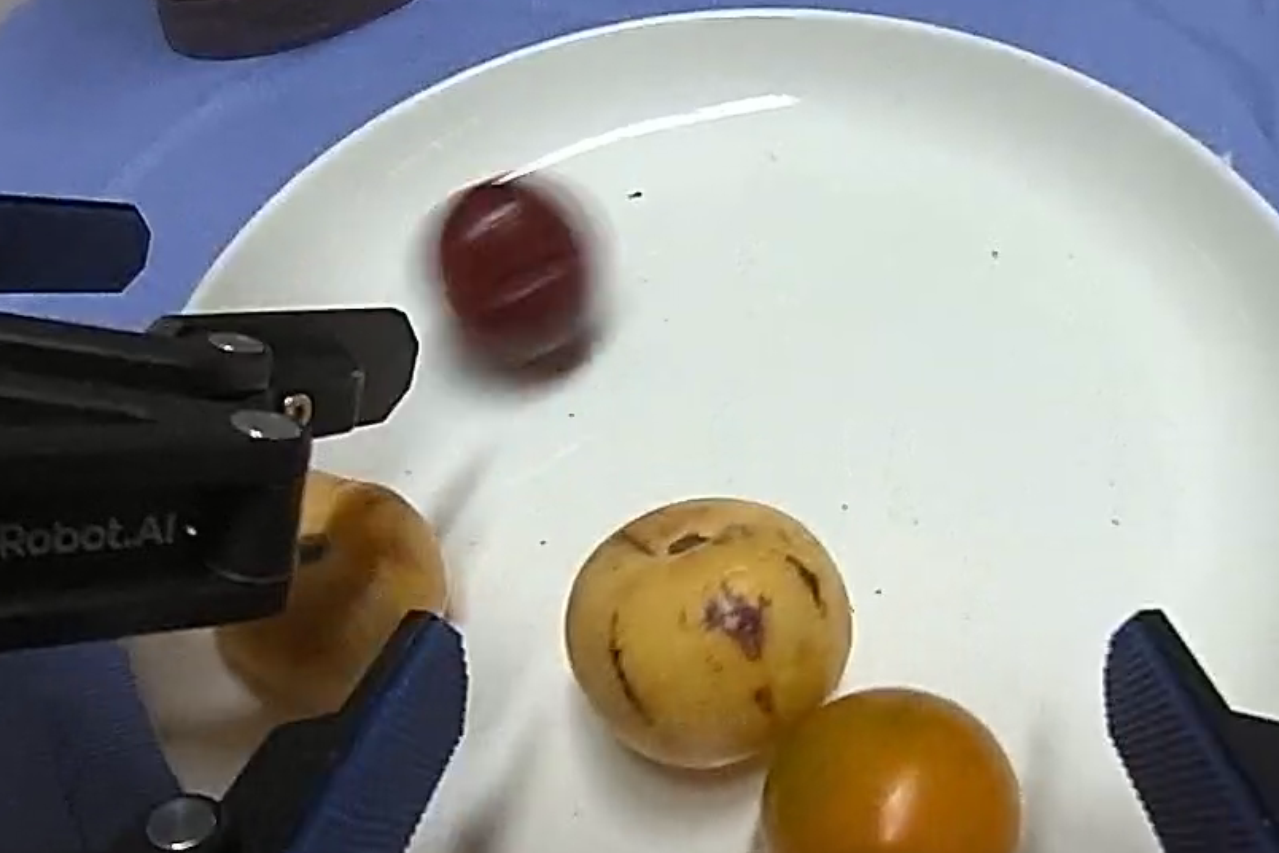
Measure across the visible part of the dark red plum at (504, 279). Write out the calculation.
True size ≈ 3.4 cm
Opposite edges: (439, 283), (595, 274)
Size in pixels = √((595 - 439)² + (283 - 274)²) = 156 px
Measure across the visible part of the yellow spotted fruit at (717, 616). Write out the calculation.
True size ≈ 4.3 cm
Opposite edges: (608, 728), (805, 527)
Size in pixels = √((805 - 608)² + (728 - 527)²) = 281 px
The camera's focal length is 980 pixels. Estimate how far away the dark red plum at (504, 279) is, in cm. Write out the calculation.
Depth = focal length · true size / size in pixels = 980 · 3.4 / 156 = 21.4 cm
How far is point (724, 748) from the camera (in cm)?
13.5
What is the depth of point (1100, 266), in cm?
23.4
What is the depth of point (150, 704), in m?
0.13
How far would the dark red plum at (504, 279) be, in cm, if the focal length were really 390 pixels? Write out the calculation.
Depth = focal length · true size / size in pixels = 390 · 3.4 / 156 = 8.5 cm
